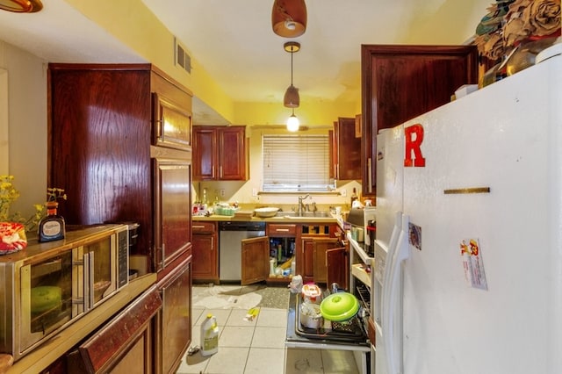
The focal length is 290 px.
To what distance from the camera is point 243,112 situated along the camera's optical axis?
14.1ft

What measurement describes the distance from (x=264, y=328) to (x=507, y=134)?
107 inches

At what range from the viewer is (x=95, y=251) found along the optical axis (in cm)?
135

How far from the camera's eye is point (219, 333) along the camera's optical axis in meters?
2.70

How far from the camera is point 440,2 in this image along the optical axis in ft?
5.76

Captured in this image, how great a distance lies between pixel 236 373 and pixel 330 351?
2.61 ft

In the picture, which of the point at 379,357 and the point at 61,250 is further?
the point at 379,357

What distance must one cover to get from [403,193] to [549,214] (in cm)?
57

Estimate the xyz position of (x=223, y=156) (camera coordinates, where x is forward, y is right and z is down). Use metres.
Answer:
(4.04, -0.79, -0.42)

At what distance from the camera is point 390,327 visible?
3.23 ft

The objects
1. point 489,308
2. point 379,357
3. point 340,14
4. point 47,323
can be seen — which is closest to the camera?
point 489,308

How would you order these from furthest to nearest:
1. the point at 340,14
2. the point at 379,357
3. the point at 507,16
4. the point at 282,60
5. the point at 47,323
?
the point at 282,60 → the point at 340,14 → the point at 379,357 → the point at 47,323 → the point at 507,16

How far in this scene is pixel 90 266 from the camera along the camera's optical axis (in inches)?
49.7

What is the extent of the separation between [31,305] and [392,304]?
4.03 ft

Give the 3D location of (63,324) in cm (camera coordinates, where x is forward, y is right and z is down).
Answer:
(115, -85, 54)

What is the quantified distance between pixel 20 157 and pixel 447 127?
1993mm

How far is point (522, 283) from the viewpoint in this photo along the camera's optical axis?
0.52 metres

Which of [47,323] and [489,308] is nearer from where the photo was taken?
[489,308]

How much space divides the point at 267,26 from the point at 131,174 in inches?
53.8

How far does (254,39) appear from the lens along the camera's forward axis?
2.30 metres

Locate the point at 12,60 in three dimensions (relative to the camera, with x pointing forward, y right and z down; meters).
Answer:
(1.50, -1.37, -0.65)

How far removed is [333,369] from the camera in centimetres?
223

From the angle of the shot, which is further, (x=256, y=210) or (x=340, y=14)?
(x=256, y=210)
